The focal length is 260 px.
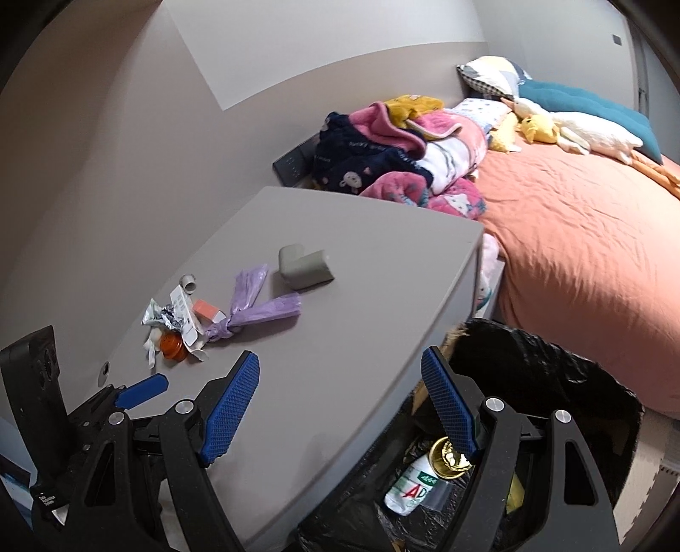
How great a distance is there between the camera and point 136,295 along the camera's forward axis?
1.410ft

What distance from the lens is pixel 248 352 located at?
109mm

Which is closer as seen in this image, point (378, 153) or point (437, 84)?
point (378, 153)

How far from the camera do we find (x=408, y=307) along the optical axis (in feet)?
0.82

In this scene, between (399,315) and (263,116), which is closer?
(399,315)

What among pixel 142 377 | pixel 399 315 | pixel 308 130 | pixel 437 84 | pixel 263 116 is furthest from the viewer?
pixel 437 84

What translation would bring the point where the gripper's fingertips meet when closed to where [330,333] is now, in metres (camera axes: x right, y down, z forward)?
(-0.011, 0.012, 0.131)

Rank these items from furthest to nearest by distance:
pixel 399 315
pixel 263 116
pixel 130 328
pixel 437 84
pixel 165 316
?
pixel 437 84 → pixel 263 116 → pixel 130 328 → pixel 165 316 → pixel 399 315

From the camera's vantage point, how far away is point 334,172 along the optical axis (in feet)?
1.80

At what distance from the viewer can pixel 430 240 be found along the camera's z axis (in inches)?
11.51

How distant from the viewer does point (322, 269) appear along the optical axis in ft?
0.94

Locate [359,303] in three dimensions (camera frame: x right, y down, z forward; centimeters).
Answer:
(2.0, 1.9, 27.1)

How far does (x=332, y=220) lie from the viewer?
1.261 feet

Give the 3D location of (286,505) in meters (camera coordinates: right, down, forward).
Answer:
(-0.046, 0.188, 0.161)

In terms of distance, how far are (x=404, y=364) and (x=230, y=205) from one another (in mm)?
506

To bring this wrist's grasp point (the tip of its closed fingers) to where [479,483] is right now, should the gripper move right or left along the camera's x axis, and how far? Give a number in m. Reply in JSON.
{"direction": "right", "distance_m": 0.033}

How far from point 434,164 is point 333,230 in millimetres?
385

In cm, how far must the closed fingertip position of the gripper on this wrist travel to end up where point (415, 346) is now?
11.5

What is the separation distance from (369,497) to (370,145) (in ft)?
2.18

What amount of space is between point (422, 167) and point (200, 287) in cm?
48.7

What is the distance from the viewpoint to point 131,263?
0.40 m

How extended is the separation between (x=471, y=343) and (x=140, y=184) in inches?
24.64

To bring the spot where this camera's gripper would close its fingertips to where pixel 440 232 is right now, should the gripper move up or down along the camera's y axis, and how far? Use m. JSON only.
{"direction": "up", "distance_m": 0.101}

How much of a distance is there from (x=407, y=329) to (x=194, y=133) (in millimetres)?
528

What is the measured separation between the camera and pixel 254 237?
439 mm

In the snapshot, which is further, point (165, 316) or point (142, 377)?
point (142, 377)

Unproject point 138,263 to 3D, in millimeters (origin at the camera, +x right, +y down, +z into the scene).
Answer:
(-414, -47, 415)
